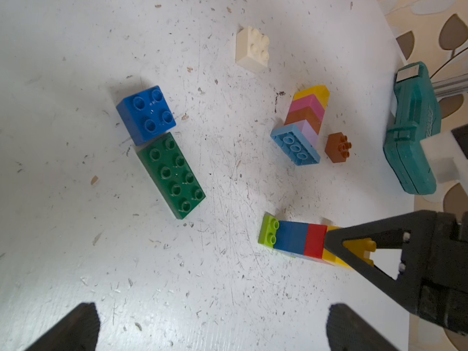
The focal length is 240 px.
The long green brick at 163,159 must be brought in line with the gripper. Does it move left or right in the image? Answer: right
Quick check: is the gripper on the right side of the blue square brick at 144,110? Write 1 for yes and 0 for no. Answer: 1
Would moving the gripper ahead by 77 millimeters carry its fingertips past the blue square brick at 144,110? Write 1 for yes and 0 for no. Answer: 0
